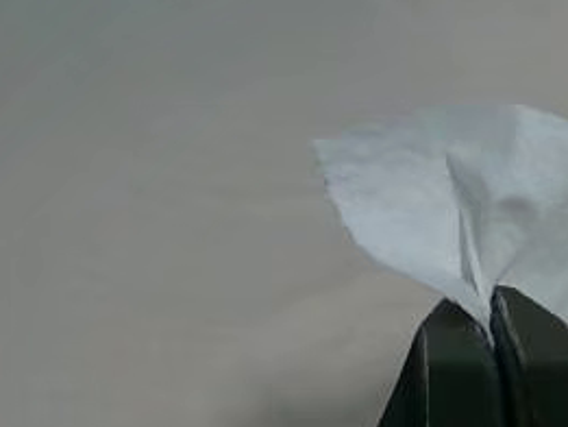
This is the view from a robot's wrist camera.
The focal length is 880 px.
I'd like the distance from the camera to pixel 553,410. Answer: 76 millimetres
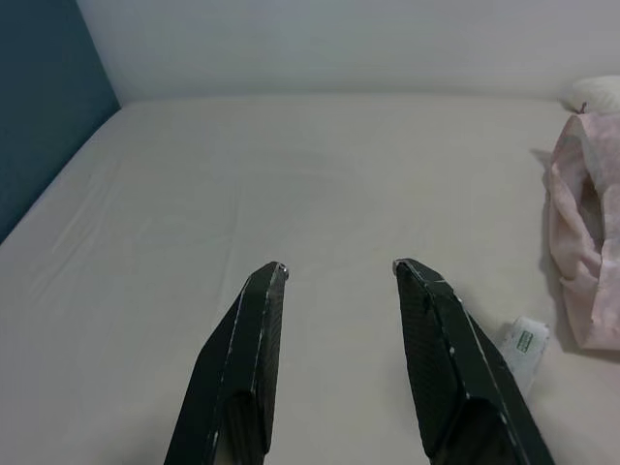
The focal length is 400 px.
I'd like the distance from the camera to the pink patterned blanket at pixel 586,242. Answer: 436 millimetres
